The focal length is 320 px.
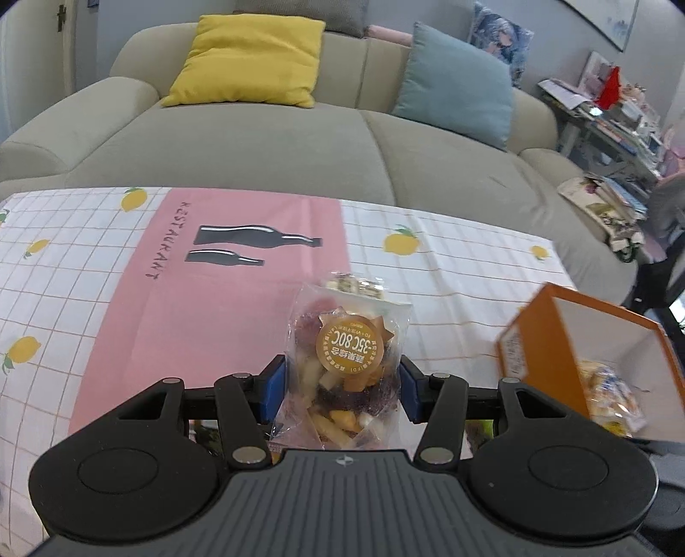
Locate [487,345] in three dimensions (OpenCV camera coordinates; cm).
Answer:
(17.6, 7.2, 36.1)

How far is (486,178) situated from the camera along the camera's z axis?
28.83 inches

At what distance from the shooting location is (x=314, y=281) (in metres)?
0.378

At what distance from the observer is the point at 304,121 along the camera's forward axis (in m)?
0.715

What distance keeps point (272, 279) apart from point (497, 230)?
0.460 meters

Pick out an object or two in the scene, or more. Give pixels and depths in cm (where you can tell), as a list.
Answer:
- table (107, 300): 28.9 cm
- clear dried-fruit packet (349, 369)
- grey sofa (300, 142): 63.5 cm

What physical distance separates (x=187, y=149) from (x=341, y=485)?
0.665 metres

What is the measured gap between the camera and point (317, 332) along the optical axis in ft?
0.467

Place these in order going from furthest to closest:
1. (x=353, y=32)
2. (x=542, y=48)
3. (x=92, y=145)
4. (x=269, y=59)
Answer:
(x=542, y=48) > (x=353, y=32) > (x=269, y=59) > (x=92, y=145)

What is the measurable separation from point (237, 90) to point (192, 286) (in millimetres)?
678

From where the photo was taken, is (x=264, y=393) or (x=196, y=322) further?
(x=196, y=322)

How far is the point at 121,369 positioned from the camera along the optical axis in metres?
0.245

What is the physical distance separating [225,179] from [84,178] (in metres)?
0.308

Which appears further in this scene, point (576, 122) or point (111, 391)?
point (576, 122)

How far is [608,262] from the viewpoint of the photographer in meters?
0.757

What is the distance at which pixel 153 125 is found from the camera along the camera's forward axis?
0.608 meters

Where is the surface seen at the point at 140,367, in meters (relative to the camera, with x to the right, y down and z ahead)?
(-0.195, 0.076, 0.253)

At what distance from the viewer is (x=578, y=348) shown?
36.3cm
